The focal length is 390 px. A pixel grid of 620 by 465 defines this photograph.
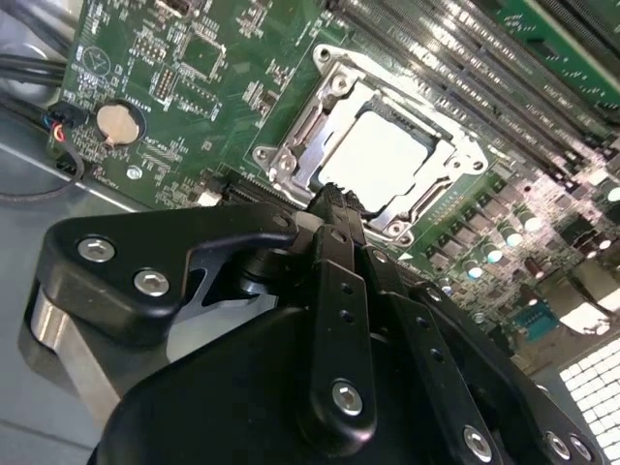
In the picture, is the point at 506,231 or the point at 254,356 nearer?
the point at 254,356

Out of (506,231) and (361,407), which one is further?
(506,231)

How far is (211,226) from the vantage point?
94 millimetres

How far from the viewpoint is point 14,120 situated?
202 millimetres

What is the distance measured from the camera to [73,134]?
0.192m

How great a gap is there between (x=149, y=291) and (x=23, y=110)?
193 mm

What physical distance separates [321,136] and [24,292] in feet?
0.453

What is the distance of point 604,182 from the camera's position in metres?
0.196

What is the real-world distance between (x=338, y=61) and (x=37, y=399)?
168mm

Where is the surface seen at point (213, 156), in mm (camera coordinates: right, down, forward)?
(-48, -38, 196)

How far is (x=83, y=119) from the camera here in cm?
18.5

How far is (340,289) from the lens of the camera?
0.091m

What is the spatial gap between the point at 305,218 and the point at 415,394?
0.069 m

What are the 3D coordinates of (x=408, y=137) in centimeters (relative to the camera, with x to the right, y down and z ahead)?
(4.6, -4.3, 17.8)

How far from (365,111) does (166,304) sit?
13.5cm

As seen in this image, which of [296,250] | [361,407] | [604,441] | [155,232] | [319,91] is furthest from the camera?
[604,441]

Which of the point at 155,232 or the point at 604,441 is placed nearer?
the point at 155,232

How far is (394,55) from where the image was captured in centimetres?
16.5

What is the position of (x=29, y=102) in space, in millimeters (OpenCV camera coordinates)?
(-147, -68, 200)

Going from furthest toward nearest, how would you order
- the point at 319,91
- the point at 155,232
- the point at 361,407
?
the point at 319,91
the point at 155,232
the point at 361,407

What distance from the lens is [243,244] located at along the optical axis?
0.320ft

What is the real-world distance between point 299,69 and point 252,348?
137 millimetres

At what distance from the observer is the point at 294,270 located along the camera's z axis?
11.2cm
